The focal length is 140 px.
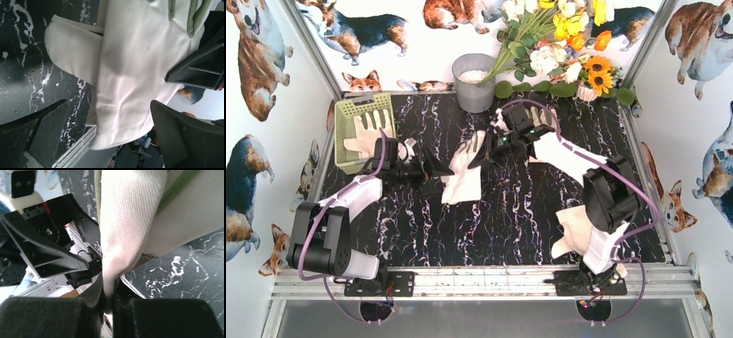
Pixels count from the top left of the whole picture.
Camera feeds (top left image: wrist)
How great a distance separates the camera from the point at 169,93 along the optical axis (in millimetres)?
186

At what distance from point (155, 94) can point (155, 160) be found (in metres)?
3.385

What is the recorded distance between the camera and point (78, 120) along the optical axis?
0.330 meters

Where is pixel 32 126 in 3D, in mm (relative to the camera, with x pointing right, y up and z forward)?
(-47, -25, 82)

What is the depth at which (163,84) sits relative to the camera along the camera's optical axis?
0.175m

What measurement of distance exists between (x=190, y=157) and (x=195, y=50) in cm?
14.5

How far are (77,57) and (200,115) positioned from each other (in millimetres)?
844

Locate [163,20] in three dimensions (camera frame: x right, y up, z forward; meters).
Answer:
(0.055, 0.066, 0.138)

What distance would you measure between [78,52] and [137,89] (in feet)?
0.253

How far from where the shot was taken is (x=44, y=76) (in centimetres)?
19.6

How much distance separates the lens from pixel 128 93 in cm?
15.3

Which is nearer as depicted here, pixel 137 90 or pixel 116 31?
pixel 116 31

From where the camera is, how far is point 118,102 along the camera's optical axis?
14.8 cm

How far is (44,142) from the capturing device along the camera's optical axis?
0.099 metres

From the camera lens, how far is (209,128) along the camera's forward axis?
72 millimetres

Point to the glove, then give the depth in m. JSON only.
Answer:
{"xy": [140, 70], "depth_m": 0.149}

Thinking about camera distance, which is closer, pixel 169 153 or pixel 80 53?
pixel 169 153

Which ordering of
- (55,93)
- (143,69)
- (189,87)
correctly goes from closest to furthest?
(143,69) < (55,93) < (189,87)
